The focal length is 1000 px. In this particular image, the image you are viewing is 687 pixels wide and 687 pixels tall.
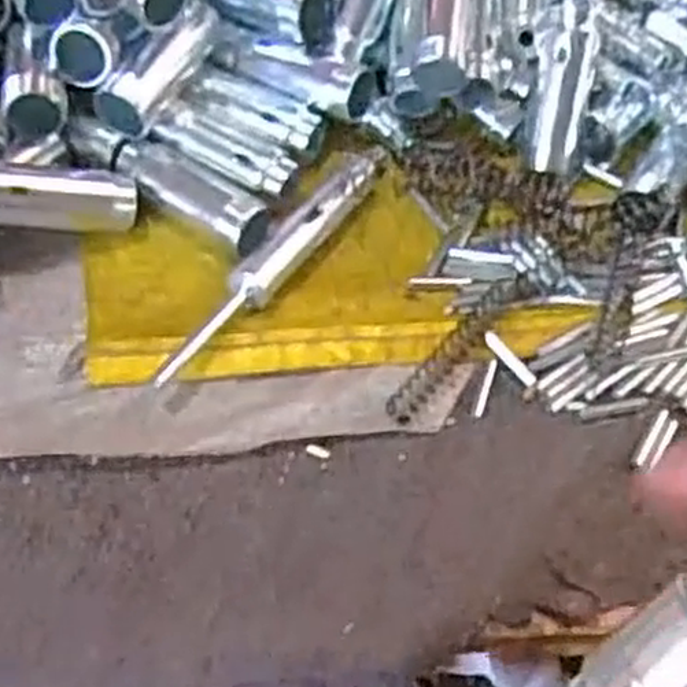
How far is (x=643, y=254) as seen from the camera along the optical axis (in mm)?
431

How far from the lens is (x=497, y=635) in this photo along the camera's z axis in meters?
0.345

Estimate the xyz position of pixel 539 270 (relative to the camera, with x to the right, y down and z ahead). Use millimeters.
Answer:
(83, -30, 425)

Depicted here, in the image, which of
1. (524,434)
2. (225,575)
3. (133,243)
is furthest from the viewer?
(133,243)

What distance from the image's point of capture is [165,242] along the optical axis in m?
0.433

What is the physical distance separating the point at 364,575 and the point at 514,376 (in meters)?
0.106

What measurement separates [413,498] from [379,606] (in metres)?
0.045

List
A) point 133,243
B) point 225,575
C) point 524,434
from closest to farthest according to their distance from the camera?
point 225,575
point 524,434
point 133,243

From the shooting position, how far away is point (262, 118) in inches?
17.94

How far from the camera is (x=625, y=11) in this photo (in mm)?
464

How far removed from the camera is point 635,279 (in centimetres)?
42.4

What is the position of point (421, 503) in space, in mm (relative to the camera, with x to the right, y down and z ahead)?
(29, 60, 369)

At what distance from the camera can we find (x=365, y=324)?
0.408 meters

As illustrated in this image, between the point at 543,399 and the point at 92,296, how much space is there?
189 millimetres

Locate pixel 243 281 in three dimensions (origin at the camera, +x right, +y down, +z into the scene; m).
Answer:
(-0.040, -0.024, 0.403)

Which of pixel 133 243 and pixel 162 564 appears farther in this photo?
pixel 133 243

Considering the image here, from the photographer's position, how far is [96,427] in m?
0.380

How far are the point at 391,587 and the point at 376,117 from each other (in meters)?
0.221

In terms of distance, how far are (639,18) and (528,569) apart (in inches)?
10.23

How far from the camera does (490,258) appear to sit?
0.431m

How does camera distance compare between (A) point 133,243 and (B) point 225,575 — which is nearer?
(B) point 225,575

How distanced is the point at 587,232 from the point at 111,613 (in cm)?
25.4

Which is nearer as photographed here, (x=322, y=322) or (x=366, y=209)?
(x=322, y=322)
